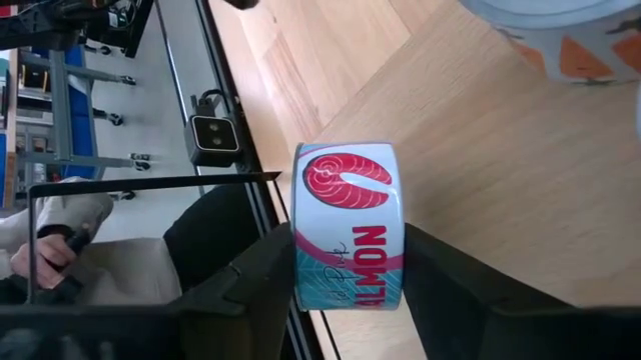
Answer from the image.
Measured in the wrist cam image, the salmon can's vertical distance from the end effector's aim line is 0.01 m up.
